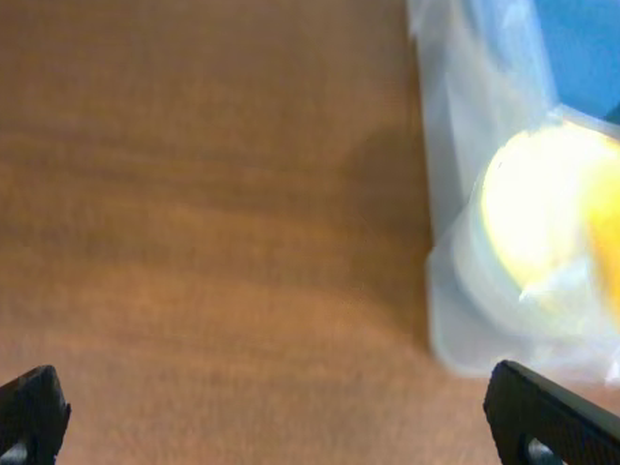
If I'm looking through this camera, how far away is the point at 260,179?
29.7 cm.
If I'm looking through this camera, how far away is the point at 108,183?
27.3 cm.
If I'm looking through this camera, how far away is the point at 543,360?
28.0 cm.
If I'm looking through this camera, how far away is the point at 439,276?
28.9 cm.
If I'm looking through this camera, how far away is the point at 443,274?
28.9 cm.
If I'm looking through this camera, how far away is the point at 136,128?
29.4 cm.
